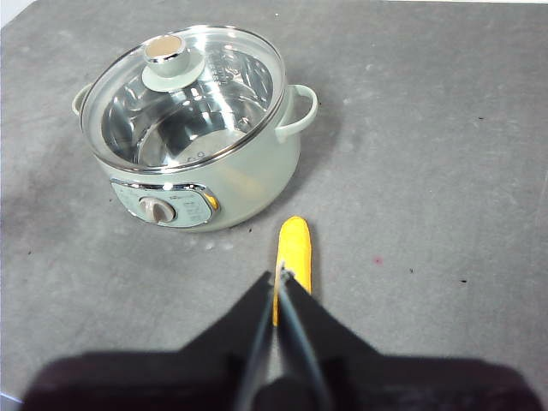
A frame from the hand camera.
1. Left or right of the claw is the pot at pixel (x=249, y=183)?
Left.
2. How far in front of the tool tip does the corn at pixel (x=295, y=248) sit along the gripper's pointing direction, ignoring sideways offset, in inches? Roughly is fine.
Approx. 10 inches.
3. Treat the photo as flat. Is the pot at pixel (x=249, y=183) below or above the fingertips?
In the photo, the pot at pixel (x=249, y=183) is above the fingertips.
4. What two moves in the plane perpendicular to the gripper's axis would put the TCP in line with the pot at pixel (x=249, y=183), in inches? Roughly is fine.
Move the gripper 1 inch left and 2 inches down.
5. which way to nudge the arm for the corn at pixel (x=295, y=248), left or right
Right.
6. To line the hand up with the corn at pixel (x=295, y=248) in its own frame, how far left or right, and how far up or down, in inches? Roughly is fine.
1 inch right; 5 inches down.
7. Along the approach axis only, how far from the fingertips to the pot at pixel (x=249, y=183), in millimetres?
Approx. 282 millimetres.
